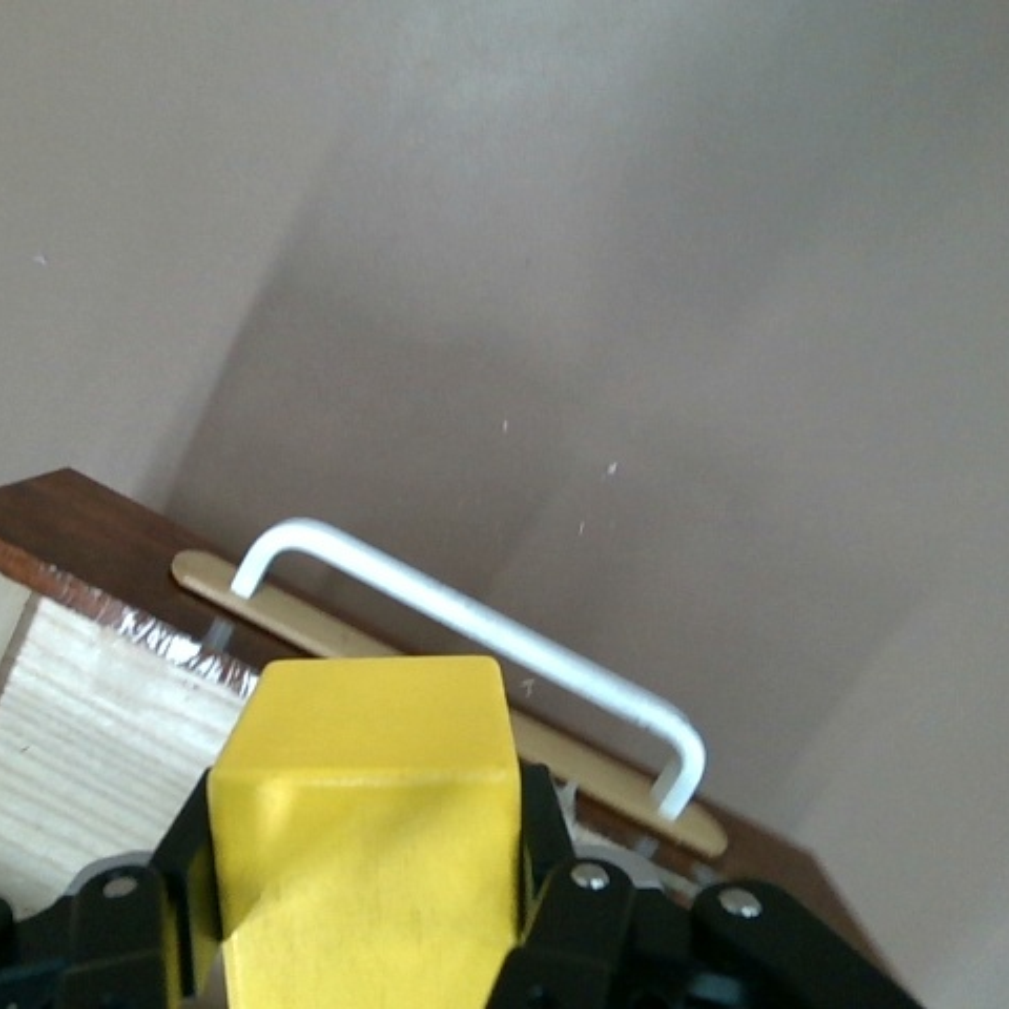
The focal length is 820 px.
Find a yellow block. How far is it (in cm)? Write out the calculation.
Position in the image: (366, 814)
Edges: (215, 833), (518, 833)
Size in the image = 518 − 215 = 303 px
Actual size ≈ 4.8 cm
Depth = focal length × actual size ÷ size in the image = 820 × 4.8 ÷ 303 = 13.0 cm
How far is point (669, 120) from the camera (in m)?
0.355
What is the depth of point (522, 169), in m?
0.364
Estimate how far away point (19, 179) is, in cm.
37.9
